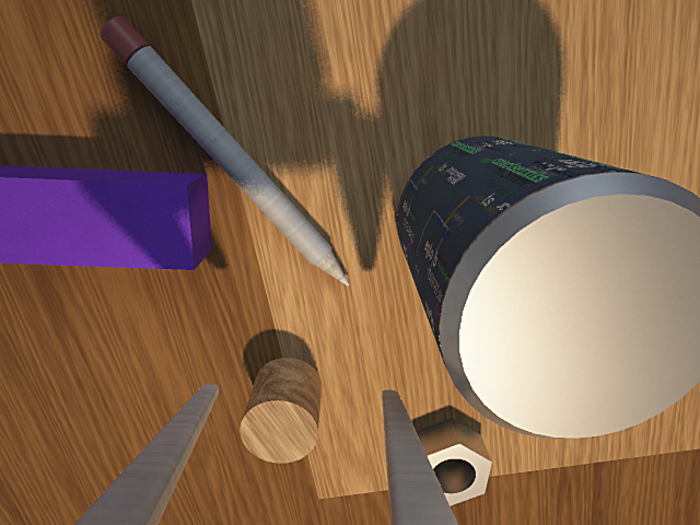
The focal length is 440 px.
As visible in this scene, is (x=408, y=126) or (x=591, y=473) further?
(x=591, y=473)

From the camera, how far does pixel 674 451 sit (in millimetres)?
261

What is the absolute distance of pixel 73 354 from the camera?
0.236 meters

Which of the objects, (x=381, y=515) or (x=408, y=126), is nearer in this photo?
(x=408, y=126)

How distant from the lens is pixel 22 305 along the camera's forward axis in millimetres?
226

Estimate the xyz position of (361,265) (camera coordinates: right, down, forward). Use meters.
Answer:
(0.006, 0.001, 0.219)

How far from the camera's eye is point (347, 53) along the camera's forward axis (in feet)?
0.609

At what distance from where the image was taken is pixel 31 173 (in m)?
0.187

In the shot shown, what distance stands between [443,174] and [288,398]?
122 millimetres

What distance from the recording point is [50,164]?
0.201 meters

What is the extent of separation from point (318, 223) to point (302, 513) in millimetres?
188

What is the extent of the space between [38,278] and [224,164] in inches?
4.61

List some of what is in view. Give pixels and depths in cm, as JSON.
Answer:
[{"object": "cylinder", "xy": [282, 411], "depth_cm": 20.5}, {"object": "marker", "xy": [218, 142], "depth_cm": 18.6}, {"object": "nut", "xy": [459, 471], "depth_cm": 25.5}, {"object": "block", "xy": [104, 218], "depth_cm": 18.2}, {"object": "can", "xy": [555, 284], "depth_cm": 10.3}]

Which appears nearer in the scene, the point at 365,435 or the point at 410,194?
the point at 410,194

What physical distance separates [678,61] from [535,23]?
2.54 inches

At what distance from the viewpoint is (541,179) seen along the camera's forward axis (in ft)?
0.344

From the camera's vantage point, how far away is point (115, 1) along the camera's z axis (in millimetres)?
179

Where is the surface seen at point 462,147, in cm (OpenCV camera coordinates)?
(4.5, -4.6, 17.6)
